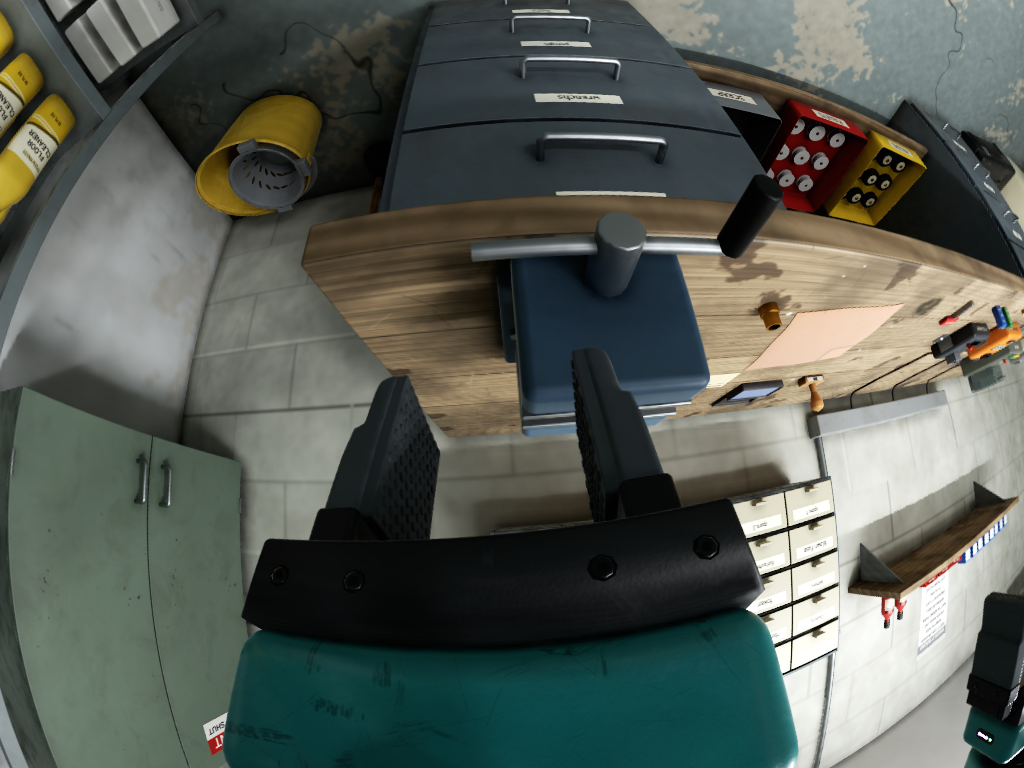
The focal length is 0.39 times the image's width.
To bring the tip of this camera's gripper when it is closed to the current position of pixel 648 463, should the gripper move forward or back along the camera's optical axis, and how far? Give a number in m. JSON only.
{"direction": "back", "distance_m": 0.052}

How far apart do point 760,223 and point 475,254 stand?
14.5 cm

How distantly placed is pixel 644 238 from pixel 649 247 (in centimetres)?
1.2

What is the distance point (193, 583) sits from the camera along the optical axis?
603mm

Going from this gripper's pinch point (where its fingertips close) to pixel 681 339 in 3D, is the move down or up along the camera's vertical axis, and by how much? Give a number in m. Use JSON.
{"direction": "up", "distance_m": 0.033}

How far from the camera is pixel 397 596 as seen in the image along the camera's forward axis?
0.190ft

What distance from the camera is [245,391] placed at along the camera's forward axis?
98.2 centimetres

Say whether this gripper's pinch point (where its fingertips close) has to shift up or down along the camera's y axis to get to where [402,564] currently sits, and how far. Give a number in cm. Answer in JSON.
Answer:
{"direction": "down", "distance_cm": 2.4}

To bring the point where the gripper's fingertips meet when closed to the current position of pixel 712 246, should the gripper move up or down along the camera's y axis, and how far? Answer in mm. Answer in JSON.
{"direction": "up", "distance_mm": 82}

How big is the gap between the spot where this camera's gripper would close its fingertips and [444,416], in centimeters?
61.9

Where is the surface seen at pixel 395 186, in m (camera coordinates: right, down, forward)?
(-0.126, -0.214, 0.379)

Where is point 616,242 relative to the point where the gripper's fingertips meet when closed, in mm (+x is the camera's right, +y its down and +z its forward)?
(54, -75, 46)

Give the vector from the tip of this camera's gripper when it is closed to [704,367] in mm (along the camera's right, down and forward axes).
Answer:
(113, -17, 74)

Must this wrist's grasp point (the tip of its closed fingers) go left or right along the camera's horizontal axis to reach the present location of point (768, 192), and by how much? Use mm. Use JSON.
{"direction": "right", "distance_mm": 123}

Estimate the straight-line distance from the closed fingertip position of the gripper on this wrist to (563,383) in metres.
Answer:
0.08

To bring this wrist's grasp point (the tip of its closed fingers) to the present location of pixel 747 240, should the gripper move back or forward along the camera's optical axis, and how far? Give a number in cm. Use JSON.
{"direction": "forward", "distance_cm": 4.0}

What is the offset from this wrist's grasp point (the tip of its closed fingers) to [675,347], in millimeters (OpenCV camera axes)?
(96, -28, 77)

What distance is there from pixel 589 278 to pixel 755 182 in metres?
0.10

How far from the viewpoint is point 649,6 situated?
63.4cm

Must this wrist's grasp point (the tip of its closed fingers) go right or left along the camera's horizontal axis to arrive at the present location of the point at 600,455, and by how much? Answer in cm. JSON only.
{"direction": "right", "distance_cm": 2.4}
